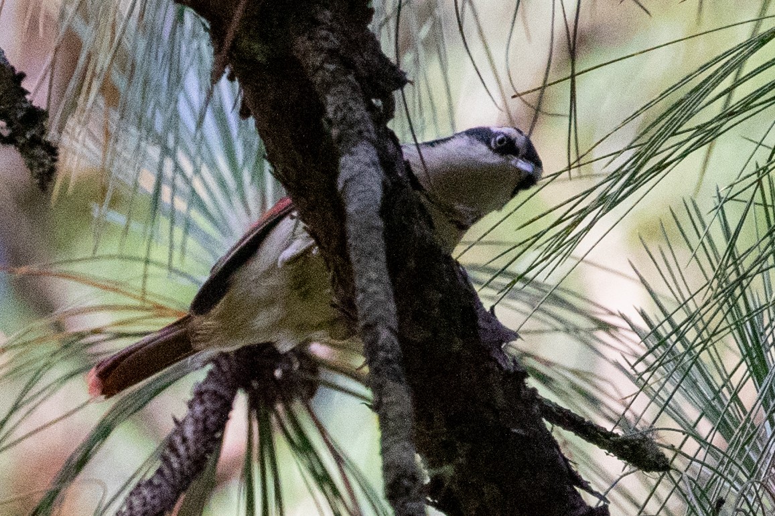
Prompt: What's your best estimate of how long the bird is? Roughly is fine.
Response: Probably 17 centimetres.

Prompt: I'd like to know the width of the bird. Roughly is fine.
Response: Roughly 5 centimetres.

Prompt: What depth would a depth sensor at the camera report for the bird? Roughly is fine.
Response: Looks like 43 centimetres.

